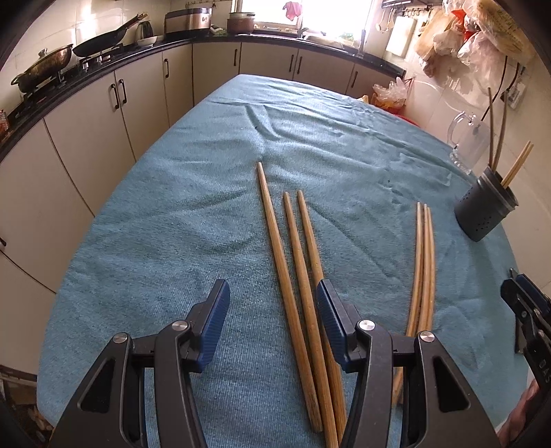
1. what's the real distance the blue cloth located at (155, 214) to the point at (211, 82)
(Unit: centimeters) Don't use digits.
one hundred fifty-one centimetres
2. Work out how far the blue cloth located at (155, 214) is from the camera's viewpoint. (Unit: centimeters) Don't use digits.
sixteen centimetres
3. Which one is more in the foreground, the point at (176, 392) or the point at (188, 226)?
the point at (176, 392)
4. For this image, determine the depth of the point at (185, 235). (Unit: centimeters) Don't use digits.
sixteen centimetres
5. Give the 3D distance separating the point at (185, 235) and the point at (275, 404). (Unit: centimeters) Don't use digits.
fourteen centimetres
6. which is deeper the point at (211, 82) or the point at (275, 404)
the point at (211, 82)
